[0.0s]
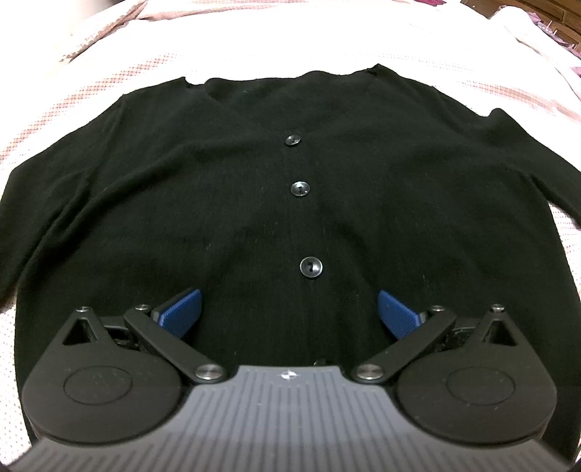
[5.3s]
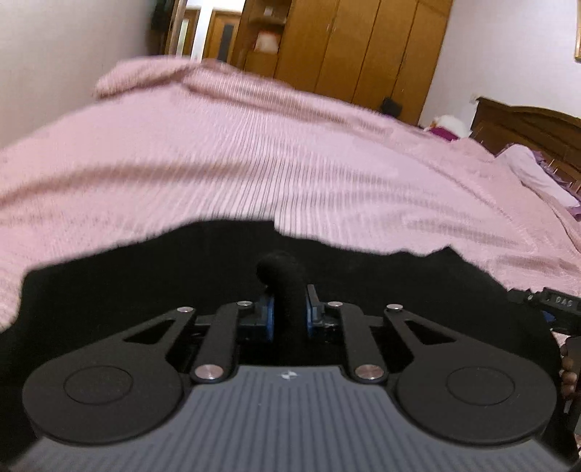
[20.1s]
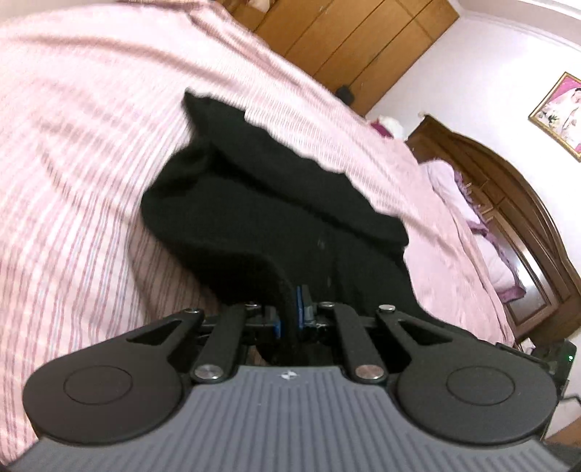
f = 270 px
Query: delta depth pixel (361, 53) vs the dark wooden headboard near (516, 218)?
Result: Looks like 124.7 cm.
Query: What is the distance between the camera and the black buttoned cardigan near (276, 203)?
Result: I'd say 31.6 cm.
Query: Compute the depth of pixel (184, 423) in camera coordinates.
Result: I'd estimate 4.3 cm.
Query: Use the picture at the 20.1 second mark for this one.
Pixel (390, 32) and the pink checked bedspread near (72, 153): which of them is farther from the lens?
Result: My answer is pixel (390, 32).
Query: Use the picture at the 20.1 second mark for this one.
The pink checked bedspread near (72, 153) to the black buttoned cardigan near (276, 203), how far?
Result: About 22.6 cm, straight-line.
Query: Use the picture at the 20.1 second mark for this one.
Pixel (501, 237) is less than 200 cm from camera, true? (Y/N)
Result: Y
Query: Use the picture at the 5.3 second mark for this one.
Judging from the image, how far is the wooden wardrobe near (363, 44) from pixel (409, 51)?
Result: Straight line: 50.4 cm.
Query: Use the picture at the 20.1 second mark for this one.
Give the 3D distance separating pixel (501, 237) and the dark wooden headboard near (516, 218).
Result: 17.7 cm or so.
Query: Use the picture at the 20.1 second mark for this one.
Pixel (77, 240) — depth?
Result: Close to 13.7 cm.
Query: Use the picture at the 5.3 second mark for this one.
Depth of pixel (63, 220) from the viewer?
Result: It's roughly 19.6 cm from the lens.
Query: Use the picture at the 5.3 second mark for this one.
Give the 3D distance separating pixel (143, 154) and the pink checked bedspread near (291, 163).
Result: Just about 21.5 cm.
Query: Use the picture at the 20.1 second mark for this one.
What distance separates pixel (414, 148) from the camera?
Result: It's 200.1 cm away.
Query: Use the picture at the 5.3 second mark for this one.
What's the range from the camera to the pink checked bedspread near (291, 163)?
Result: About 40.6 cm from the camera.
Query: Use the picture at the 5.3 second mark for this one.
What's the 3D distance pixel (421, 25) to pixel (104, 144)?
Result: roughly 304.5 cm
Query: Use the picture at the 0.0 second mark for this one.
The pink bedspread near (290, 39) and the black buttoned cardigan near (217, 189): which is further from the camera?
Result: The pink bedspread sits farther back.
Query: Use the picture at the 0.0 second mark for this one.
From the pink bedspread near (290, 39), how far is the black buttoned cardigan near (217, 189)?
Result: Roughly 37.6 cm.
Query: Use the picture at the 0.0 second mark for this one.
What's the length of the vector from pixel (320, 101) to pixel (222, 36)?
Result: ~28.6 cm
